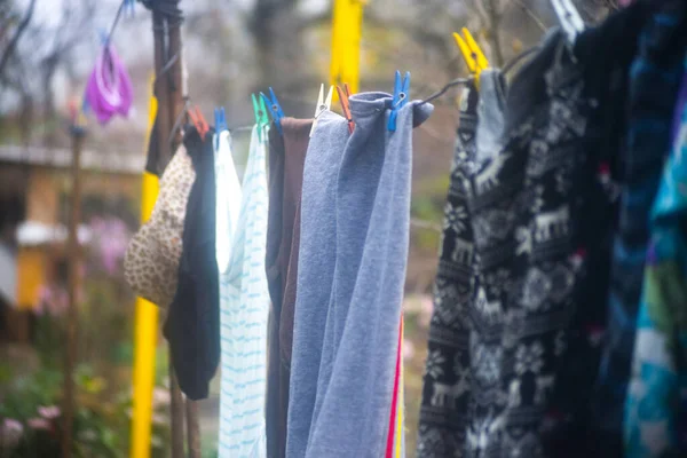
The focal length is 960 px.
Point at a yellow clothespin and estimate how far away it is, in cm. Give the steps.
Position in the image: (472, 54)
Edge pixels: (462, 29), (479, 87)
Size in the image = √((479 - 462)² + (87 - 29)²) = 60 px
Real size ≈ 7.2 cm
Distance = focal length × real size / size in the image = 960 × 7.2 / 60 = 115.2 cm
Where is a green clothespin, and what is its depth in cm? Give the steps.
Position in the image: (260, 115)
Edge pixels: (254, 94), (261, 140)
Size in the image = √((261 - 254)² + (140 - 94)²) = 47 px
Real size ≈ 6.9 cm
Distance = focal length × real size / size in the image = 960 × 6.9 / 47 = 140.9 cm
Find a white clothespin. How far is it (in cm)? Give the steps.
Position in the image: (322, 104)
Edge pixels: (310, 135), (330, 86)
Size in the image = √((330 - 310)² + (135 - 86)²) = 53 px
Real size ≈ 7.3 cm
Distance = focal length × real size / size in the image = 960 × 7.3 / 53 = 132.2 cm
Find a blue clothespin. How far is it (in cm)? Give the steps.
Position in the image: (399, 97)
Edge pixels: (391, 131), (405, 72)
Size in the image = √((405 - 391)² + (131 - 72)²) = 61 px
Real size ≈ 7.3 cm
Distance = focal length × real size / size in the image = 960 × 7.3 / 61 = 114.9 cm
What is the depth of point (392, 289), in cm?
111.4
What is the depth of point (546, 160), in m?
1.002
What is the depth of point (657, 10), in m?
0.921
